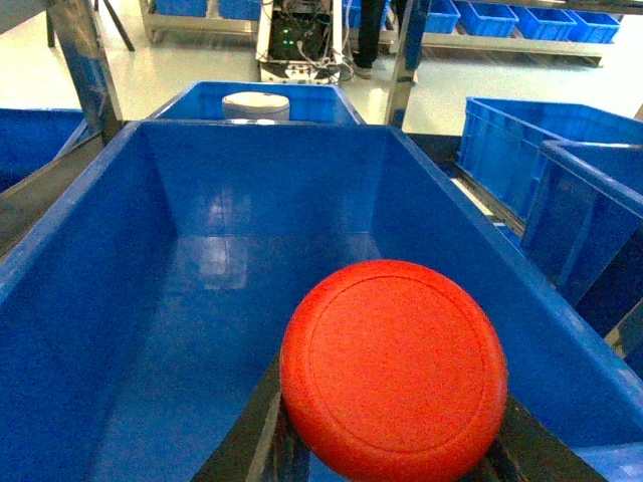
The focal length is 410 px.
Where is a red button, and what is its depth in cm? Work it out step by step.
Position in the image: (394, 367)
Endpoints: (279, 370), (506, 370)
Size in pixels = 506 − 279 = 227 px
True size ≈ 3.7 cm
Depth = focal length × true size / size in pixels = 410 × 3.7 / 227 = 6.7 cm
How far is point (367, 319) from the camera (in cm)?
6.8
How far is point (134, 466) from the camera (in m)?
0.32
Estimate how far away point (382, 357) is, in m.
0.07
